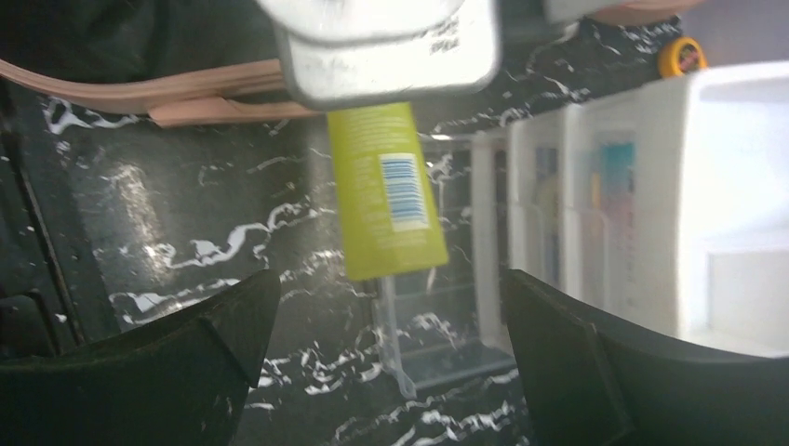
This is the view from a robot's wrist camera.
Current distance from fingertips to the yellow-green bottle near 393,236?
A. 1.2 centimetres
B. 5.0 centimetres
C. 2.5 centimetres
C. 2.5 centimetres
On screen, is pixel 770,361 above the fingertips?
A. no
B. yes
A. no
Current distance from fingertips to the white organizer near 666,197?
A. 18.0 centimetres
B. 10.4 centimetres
A. 18.0 centimetres
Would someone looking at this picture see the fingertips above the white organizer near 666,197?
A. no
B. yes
A. no
